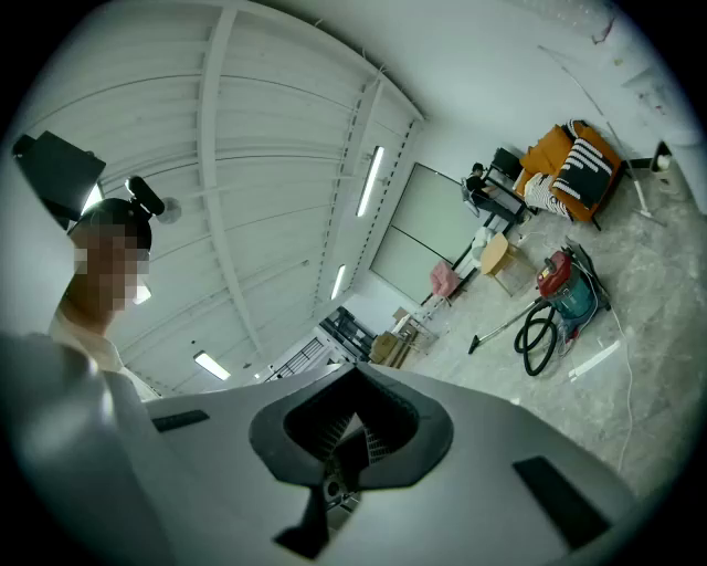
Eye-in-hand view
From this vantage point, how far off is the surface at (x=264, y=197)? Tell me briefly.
The surface at (x=264, y=197) appears at a camera distance of 164.5 centimetres.
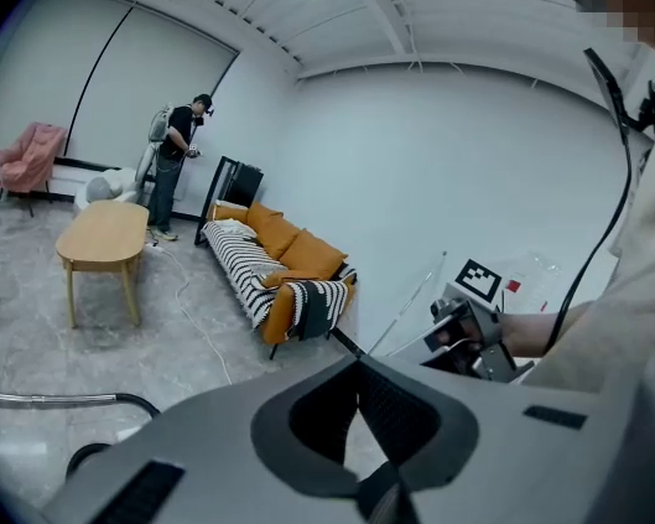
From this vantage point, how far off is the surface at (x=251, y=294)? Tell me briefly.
The surface at (x=251, y=294) appears at a camera distance of 114.4 centimetres.
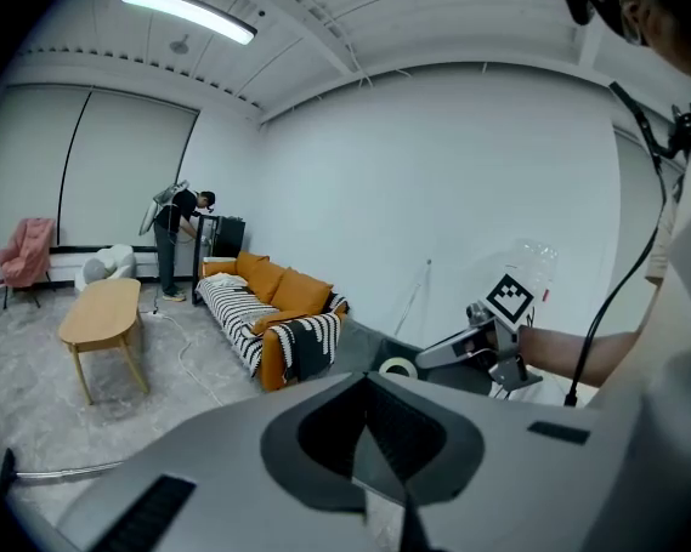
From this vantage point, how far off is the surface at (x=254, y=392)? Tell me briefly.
The surface at (x=254, y=392) appears at a camera distance of 105.2 centimetres.
